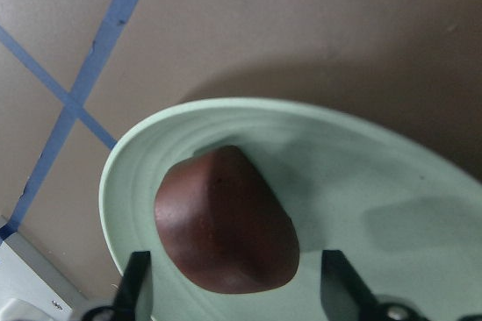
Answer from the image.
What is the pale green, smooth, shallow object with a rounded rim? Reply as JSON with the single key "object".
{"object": "dish"}
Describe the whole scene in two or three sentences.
A smooth, dark reddish-brown object sits in a shallow pale green dish on a brown surface. Strips of blue tape cross at the upper left, and part of a whitish object shows in the lower left corner. Two dark gripper fingers reach in from the bottom edge.
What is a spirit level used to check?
Whether a surface is level or plumb
alignment move for the spot at (227,232)? Use cm. Roughly is fine. Leave out the unit. Count left and down as positive.
0, -2
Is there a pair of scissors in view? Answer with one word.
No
